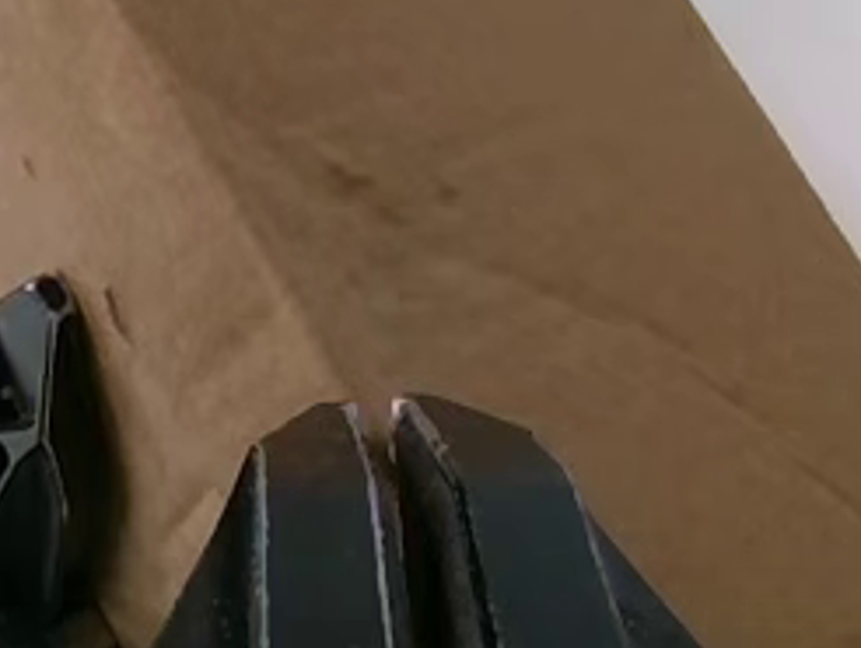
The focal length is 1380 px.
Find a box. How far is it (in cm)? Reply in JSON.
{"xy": [362, 134], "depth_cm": 12.3}
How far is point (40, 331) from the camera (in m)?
0.146
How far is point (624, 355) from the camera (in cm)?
12.3
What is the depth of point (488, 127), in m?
0.128
